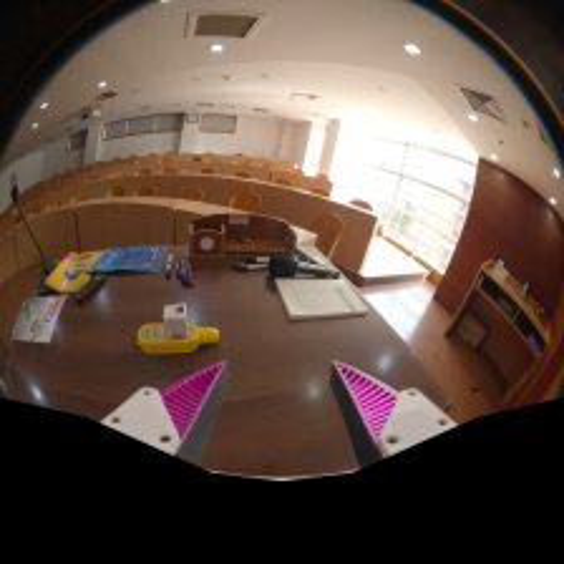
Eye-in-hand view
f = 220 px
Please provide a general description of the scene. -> The scene shows a lecture hall viewed from a dark wooden desk, with curved rows of wooden seating in the background and large bright windows to the right. Various items, including papers, pens and a yellow object with a small white box on it, are placed on the desk. Two gripper fingers extend into view from the bottom.
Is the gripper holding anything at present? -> No, the gripper is open and is not holding anything.
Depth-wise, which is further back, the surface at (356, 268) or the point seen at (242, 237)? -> The surface at (356, 268)
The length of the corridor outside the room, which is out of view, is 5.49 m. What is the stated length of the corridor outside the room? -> The corridor outside the room is stated to be 5.49 m long.
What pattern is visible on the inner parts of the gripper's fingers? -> Parallel magenta ribs
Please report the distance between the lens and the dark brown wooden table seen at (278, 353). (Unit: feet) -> 1.5 ft
